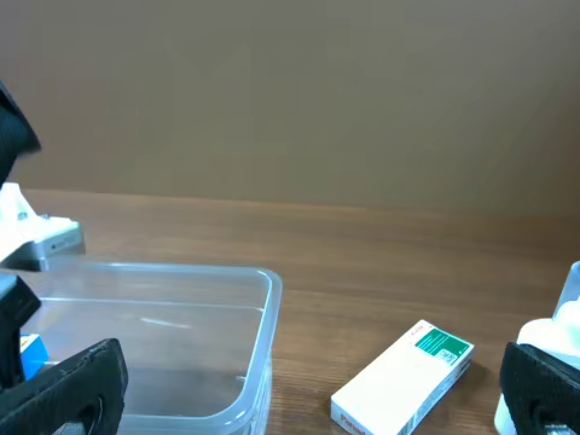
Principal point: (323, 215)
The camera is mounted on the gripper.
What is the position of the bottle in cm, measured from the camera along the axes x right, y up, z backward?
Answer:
14.5, -6.9, -22.3
